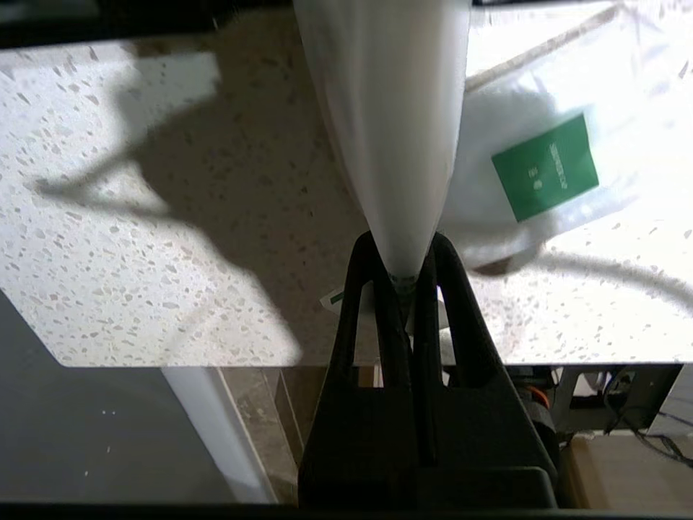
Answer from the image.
Find the real distance, not the image one, between the point at (x=622, y=97) and the point at (x=313, y=159).
Answer: about 9.7 centimeters
Is the point at (x=562, y=398) nearer to the camera than the point at (x=313, y=159), or the other way round?
Answer: the point at (x=313, y=159)
Figure out the depth difference between the point at (x=543, y=386) and the closer point at (x=504, y=149)
Answer: about 27.2 centimeters
How long would a straight line from the point at (x=504, y=149) to the point at (x=562, y=398) be?
Answer: about 38.3 centimeters
How far away does the point at (x=622, y=97) sit from the point where this was shot?
Answer: about 13.8 centimeters
What is the direct line distance between the point at (x=237, y=110) and the point at (x=656, y=132)?
Answer: about 13.2 centimeters
depth from camera for the point at (x=237, y=110)
Answer: about 15.2 centimeters
